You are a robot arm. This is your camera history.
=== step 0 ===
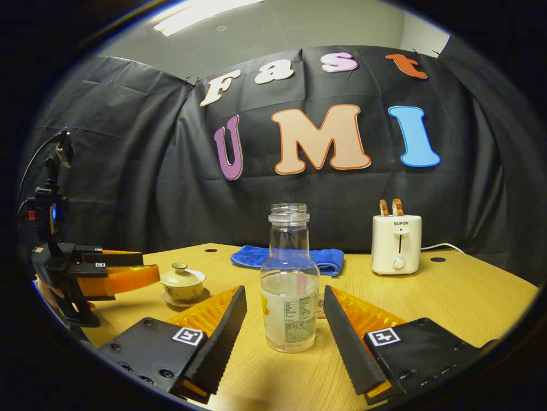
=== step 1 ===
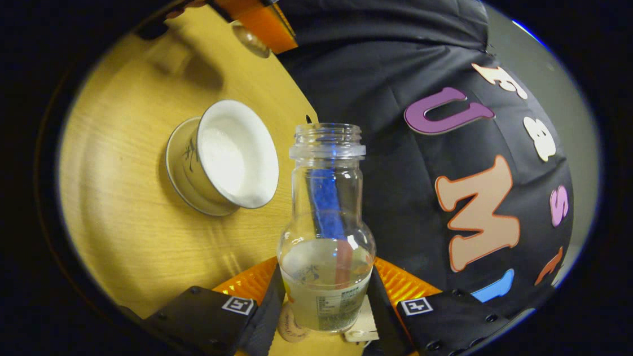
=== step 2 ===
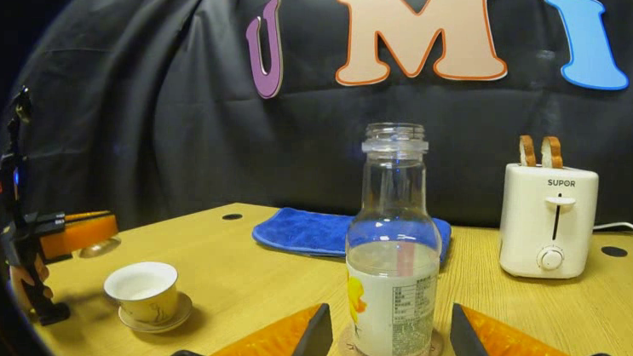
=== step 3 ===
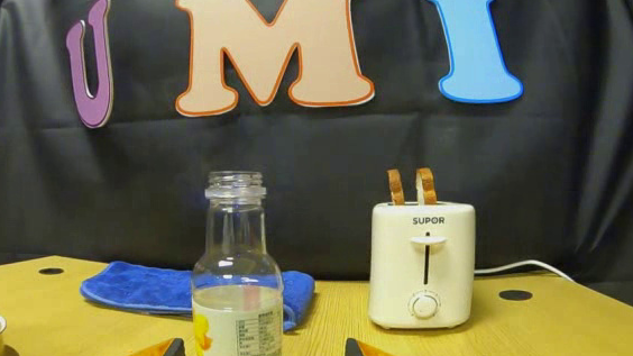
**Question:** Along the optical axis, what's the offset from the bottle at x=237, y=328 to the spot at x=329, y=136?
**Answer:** The spot at x=329, y=136 is farther by 41.6cm.

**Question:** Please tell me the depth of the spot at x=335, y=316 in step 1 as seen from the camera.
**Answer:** Estimated at 9.1cm.

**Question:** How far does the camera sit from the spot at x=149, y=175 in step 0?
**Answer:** It's 89.7cm away.

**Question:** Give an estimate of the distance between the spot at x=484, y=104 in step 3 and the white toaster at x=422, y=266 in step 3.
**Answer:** Looks like 35.2cm.

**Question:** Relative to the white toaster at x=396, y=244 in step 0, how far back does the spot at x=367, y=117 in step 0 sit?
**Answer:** Roughly 20.7cm.

